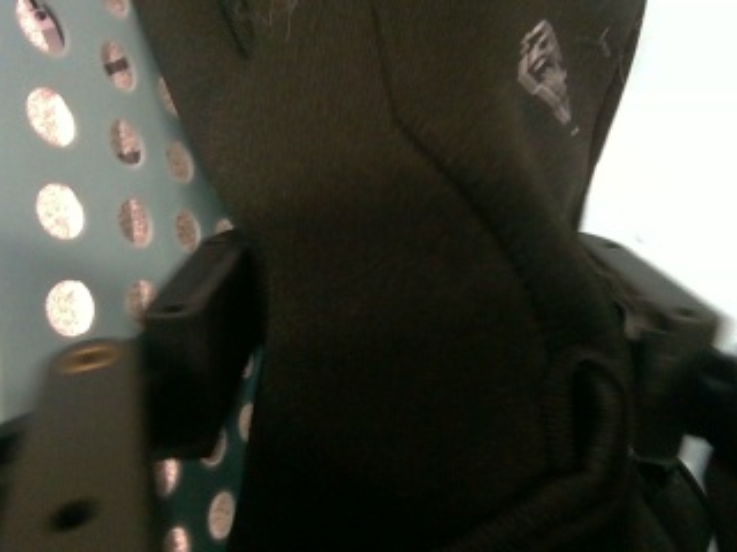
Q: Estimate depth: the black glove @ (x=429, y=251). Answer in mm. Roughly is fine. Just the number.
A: 76
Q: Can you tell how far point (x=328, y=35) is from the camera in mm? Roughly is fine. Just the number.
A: 80
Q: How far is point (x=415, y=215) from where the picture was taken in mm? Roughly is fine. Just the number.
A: 76
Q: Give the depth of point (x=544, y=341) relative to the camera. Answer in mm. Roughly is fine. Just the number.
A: 75
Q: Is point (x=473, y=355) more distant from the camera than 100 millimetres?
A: no
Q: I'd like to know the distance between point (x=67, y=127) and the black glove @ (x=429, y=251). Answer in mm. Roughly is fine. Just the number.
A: 62
